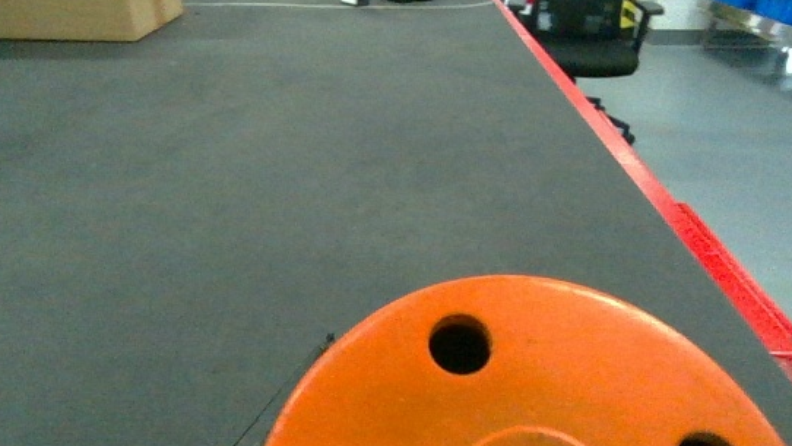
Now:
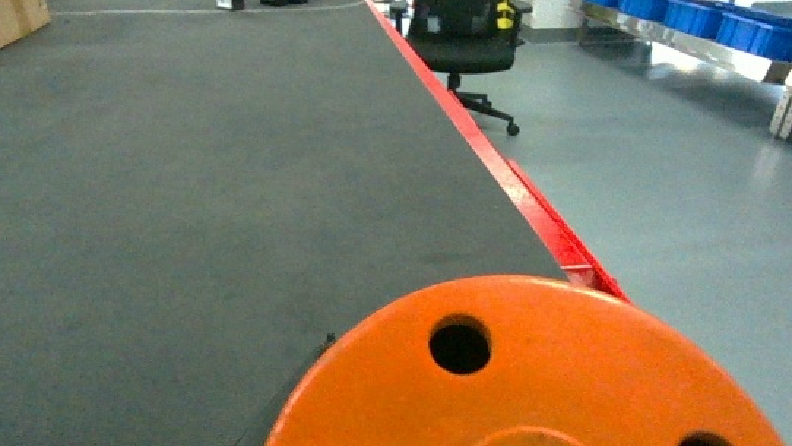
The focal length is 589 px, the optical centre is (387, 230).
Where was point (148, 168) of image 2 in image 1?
[284, 183]
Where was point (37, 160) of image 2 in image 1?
[175, 164]
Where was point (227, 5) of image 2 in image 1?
[352, 0]
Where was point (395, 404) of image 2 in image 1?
moved
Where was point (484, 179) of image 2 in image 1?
[653, 224]
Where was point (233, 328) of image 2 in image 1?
hidden
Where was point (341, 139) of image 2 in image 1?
[484, 162]
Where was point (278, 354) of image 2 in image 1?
hidden
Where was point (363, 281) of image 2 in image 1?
hidden
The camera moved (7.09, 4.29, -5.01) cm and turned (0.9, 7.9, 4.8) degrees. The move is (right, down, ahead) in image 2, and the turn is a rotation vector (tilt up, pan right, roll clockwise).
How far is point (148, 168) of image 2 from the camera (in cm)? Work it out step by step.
Same point in image 1: (284, 183)
Lens distortion: small
Without the rotation = (284, 183) rotated by (-0.9, -7.9, -4.8) degrees = (195, 203)
Parallax in x = 195 - 148 = 47 px
Pixels from centre = 195 - 387 = -192 px
Depth = (focal length * move right - pixels from centre * move ahead) / parallax = (589 * 7.09 - (-192) * (-5.01)) / 47 = (4176.01 - 961.92) / 47 = 3214.09 / 47 = 68.4 cm
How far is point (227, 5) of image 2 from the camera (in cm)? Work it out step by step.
Same point in image 1: (352, 0)
Lens distortion: small
Without the rotation = (352, 0) rotated by (-0.9, -7.9, -4.8) degrees = (251, 13)
Parallax in x = 251 - 227 = 24 px
Pixels from centre = 251 - 387 = -136 px
Depth = (focal length * move right - pixels from centre * move ahead) / parallax = (589 * 7.09 - (-136) * (-5.01)) / 24 = (4176.01 - 681.36) / 24 = 3494.65 / 24 = 145.6 cm
